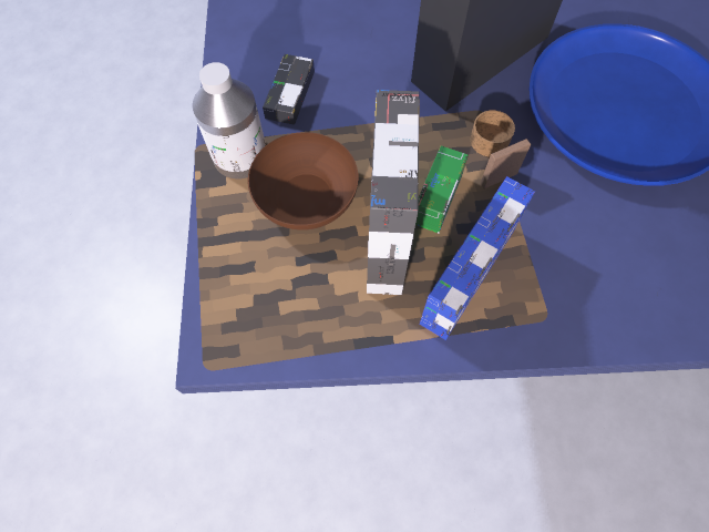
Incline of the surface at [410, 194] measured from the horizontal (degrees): 0°
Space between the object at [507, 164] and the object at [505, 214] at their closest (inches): 1.5 in
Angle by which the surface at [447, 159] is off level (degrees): 0°
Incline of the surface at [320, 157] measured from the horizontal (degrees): 41°
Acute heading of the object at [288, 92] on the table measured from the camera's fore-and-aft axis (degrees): 15°
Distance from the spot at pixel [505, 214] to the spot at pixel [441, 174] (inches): 3.9 in
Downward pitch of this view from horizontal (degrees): 66°
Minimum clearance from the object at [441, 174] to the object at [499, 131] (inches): 1.6 in
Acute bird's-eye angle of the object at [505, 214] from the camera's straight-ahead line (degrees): 34°
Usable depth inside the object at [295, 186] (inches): 1.5 in
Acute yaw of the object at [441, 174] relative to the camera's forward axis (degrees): 23°
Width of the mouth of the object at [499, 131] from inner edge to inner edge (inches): 1.8 in
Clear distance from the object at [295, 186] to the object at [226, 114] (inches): 0.2 in
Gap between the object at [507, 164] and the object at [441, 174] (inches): 0.9 in
